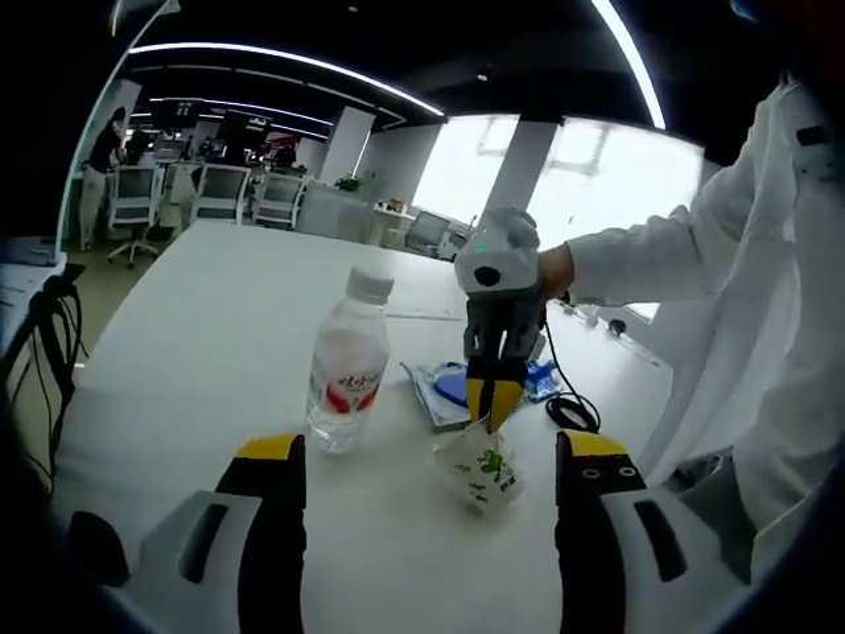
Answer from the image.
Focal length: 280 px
Give me the width of the white cap, please.
[1] 2.1 inches
[2] 6.7 inches
[3] 3.8 inches
[4] 1.2 inches
Answer:
[4]
